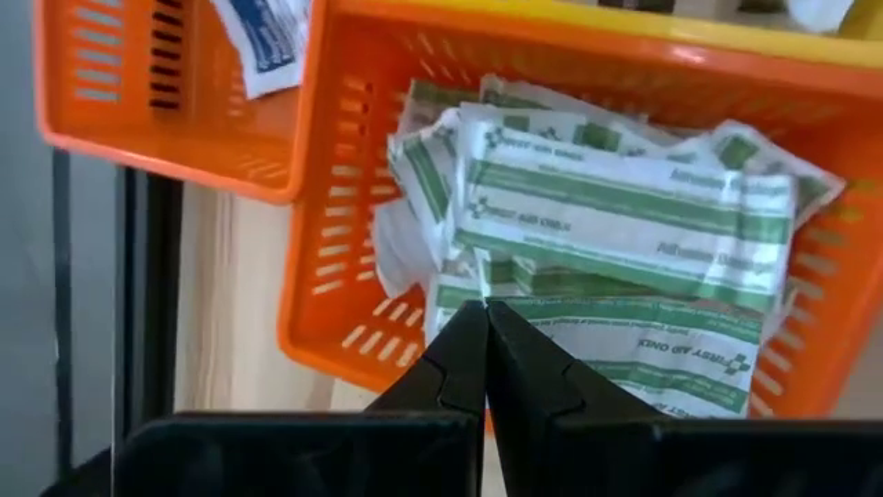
Suppose you stand behind the camera facing the same way. Which shoulder, right or left, is the white packet @ (x=265, y=22) farther from? Right.
With the photo rotated by one half turn, is the white packet @ (x=265, y=22) to the right or left of the green-and-white packet @ (x=664, y=225)? Right.
Sorting the green-and-white packet @ (x=664, y=225) and the white packet @ (x=265, y=22) by pixel row counted from the top, smallest first, which ends up first in the list: the green-and-white packet @ (x=664, y=225) or the white packet @ (x=265, y=22)? The white packet.
Someone says the green-and-white packet @ (x=664, y=225) is nearer to the camera than the white packet @ (x=265, y=22). Are they right? Yes.
If a printer prints this photo starting from its top edge, which of the green-and-white packet @ (x=664, y=225) or the white packet @ (x=265, y=22) gets printed first? The white packet.
If the camera's near clipping plane were pushed steadily outward, which of the white packet @ (x=265, y=22) or the green-and-white packet @ (x=664, y=225) would get clipped first? The green-and-white packet.
